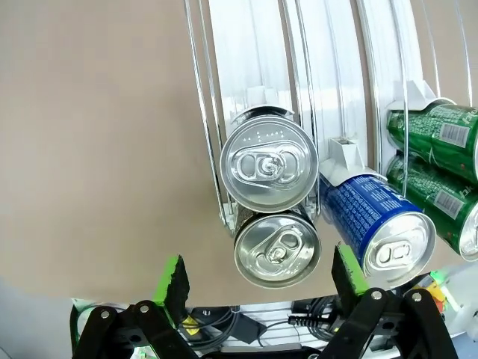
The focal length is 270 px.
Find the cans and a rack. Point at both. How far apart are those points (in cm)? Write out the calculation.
Cans: pixel (269, 165), depth ≈ 13.9 cm
Rack: pixel (246, 45), depth ≈ 22.5 cm
Offset in the image plane ≈ 12.3 cm
Depth offset = 22.5 - 13.9 = 8.6 cm
Total distance = √(offset in the image plane² + depth offset²) = √(12.3² + 8.6²) = 15.0 cm
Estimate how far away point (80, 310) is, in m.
0.542
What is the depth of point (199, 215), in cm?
29.0
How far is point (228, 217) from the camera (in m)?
0.285
